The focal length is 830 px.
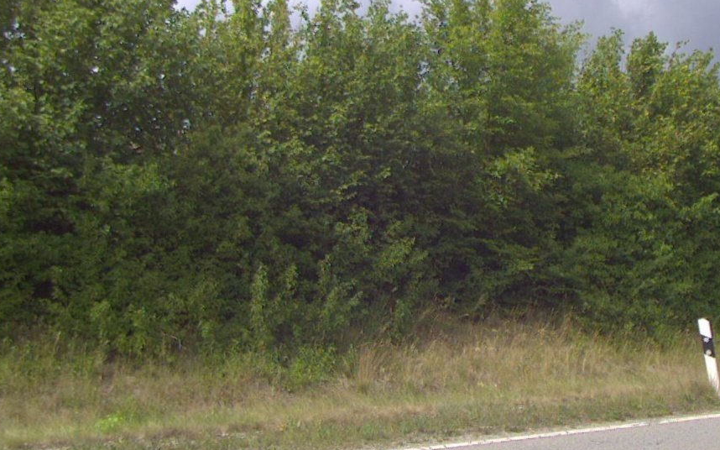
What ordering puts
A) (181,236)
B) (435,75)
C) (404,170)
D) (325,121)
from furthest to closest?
1. (435,75)
2. (404,170)
3. (325,121)
4. (181,236)

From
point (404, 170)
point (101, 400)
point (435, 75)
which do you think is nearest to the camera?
point (101, 400)

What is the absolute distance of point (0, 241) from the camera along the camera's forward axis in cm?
973

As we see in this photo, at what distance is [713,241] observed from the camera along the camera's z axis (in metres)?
16.7

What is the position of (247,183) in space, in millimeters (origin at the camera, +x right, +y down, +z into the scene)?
(-1562, -550, 11616)

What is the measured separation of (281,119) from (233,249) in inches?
82.6

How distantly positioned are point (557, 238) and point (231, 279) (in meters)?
6.92

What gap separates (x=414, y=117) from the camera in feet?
42.7

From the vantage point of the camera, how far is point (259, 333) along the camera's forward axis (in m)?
10.8

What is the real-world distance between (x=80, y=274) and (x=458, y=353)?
532cm

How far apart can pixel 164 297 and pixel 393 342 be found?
3323 millimetres

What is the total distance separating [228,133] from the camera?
12.1m

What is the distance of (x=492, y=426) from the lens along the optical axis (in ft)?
26.0

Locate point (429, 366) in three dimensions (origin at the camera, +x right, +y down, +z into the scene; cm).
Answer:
(99, 192, 1160)

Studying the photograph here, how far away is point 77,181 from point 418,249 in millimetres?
4852

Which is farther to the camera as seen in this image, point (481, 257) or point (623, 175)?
point (623, 175)

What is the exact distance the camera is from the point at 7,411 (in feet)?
27.7

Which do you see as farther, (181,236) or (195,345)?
(181,236)

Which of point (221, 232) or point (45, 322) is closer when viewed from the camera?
point (45, 322)

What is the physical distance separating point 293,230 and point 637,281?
6.94m

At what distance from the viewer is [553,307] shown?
14.6 meters

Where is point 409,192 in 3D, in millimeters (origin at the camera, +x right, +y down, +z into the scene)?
(823, -503, 13562)

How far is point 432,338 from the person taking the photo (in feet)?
40.2
